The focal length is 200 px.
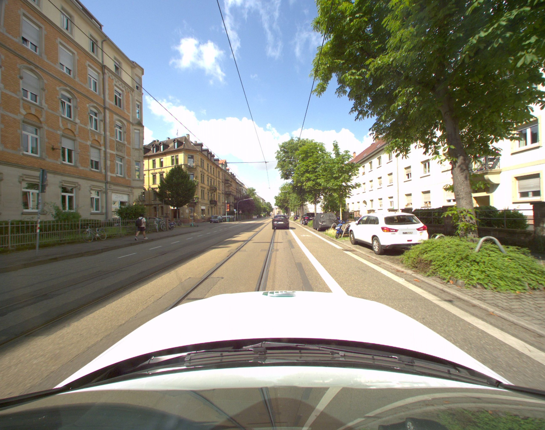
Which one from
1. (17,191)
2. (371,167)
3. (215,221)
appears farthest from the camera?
(215,221)

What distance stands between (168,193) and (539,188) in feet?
111

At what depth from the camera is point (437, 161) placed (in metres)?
5.49

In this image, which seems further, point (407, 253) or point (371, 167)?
point (371, 167)

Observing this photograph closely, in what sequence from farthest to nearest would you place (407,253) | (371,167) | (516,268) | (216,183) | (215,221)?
(216,183)
(215,221)
(371,167)
(407,253)
(516,268)

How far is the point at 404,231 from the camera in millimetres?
7442

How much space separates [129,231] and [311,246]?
47.6 ft

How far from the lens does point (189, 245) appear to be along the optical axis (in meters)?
10.6

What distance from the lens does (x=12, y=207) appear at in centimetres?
1343

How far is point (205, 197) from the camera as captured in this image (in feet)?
158

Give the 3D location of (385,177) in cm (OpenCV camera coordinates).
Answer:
(1477, -478, 2747)

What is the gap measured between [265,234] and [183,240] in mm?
5721

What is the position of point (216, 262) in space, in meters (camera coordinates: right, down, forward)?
(-1.98, 1.59, 6.77)

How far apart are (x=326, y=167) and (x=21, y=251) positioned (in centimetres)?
1669

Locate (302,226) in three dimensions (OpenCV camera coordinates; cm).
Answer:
(326, 159, 2539)

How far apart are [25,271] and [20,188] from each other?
12.6m

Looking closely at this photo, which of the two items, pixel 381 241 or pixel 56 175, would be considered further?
pixel 56 175

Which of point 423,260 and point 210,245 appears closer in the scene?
point 423,260

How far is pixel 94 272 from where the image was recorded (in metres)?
5.82

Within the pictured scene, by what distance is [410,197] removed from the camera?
74.4 feet

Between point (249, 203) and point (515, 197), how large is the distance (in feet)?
211

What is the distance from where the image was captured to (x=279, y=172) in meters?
38.3

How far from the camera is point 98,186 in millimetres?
19862
